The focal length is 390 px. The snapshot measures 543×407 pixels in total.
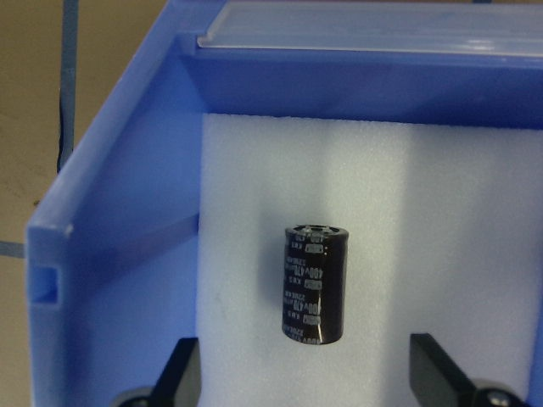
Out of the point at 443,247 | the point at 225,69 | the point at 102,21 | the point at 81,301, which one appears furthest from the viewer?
the point at 102,21

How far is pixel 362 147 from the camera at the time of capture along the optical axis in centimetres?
19.7

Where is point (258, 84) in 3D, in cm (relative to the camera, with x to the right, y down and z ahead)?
(-0.8, -5.3, 17.7)

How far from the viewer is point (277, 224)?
0.674 ft

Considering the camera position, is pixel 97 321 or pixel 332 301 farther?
pixel 332 301

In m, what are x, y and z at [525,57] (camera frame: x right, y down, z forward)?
(0.096, -0.056, 0.151)

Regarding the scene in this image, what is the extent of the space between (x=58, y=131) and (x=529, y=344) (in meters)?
0.292

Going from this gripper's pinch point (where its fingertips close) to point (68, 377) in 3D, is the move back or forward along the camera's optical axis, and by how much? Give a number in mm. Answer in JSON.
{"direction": "back", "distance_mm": 51}

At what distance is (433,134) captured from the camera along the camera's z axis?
193 mm

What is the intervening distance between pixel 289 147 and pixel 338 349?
0.360 feet

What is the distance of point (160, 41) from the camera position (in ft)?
0.516

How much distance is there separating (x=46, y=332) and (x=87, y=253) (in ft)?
0.076

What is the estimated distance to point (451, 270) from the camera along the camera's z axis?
0.198 metres

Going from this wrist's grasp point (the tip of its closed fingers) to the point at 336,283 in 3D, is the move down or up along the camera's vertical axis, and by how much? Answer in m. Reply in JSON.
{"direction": "up", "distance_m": 0.022}

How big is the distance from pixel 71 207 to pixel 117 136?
0.095 feet

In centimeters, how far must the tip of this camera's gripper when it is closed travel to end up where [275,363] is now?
6.1

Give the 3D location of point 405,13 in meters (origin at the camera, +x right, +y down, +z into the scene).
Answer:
(0.056, -0.082, 0.170)

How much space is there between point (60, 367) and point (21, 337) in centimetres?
19.8

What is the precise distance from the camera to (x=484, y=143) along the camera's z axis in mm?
191

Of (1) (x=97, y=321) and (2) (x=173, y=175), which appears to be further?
(2) (x=173, y=175)

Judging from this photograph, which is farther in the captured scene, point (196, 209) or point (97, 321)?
point (196, 209)

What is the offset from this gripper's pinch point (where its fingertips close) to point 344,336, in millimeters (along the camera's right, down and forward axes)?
(25, 12, 48)

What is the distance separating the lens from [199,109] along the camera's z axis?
195mm

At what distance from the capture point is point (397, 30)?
0.530ft

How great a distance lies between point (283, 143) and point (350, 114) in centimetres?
3.6

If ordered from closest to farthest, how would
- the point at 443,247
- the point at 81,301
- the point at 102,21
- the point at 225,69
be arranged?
the point at 81,301 < the point at 225,69 < the point at 443,247 < the point at 102,21

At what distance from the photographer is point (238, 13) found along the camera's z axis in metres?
0.171
